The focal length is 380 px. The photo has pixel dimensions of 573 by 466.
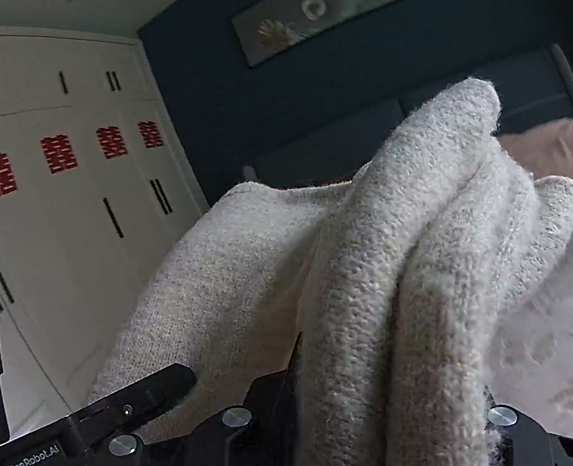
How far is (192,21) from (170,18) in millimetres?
203

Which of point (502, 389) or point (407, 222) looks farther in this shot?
point (502, 389)

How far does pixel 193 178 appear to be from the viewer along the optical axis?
2.542 metres

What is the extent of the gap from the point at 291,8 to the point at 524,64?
1395mm

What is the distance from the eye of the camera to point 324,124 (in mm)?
2180

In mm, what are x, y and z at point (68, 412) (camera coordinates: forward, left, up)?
(1195, 879, -655)

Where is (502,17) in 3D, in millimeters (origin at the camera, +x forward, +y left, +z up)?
(1688, -1152, 1266)

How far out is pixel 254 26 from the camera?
85.45 inches

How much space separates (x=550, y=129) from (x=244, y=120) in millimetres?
1727

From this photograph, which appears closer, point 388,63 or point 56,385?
point 56,385

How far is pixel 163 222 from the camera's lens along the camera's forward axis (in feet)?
7.048

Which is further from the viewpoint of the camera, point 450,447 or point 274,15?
point 274,15

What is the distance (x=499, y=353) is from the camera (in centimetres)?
66.8

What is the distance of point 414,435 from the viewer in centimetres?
6.2

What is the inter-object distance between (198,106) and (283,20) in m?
0.771

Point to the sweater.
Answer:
(427, 235)

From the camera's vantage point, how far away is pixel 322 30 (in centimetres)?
205.5

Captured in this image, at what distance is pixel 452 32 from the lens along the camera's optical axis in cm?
181.3
